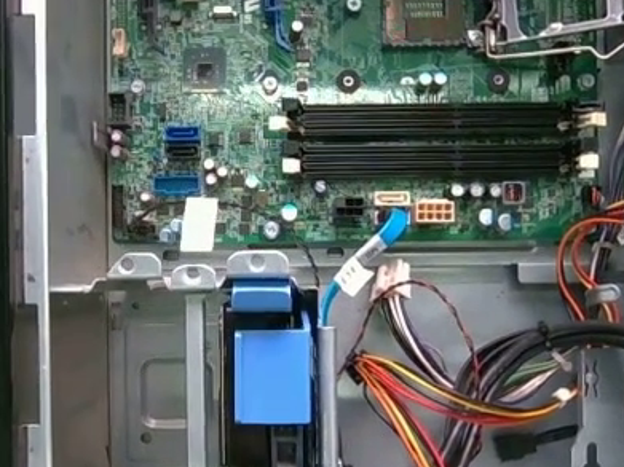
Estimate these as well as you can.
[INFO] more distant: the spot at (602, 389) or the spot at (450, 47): The spot at (450, 47)
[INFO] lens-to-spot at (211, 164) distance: 31.1 cm
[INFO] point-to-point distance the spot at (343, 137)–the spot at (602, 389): 16.4 cm
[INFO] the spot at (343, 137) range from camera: 31.7 cm
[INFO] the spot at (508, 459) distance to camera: 32.8 cm
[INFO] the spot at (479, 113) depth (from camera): 32.1 cm
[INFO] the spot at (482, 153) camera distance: 31.9 cm
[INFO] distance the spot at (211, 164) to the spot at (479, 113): 13.4 cm
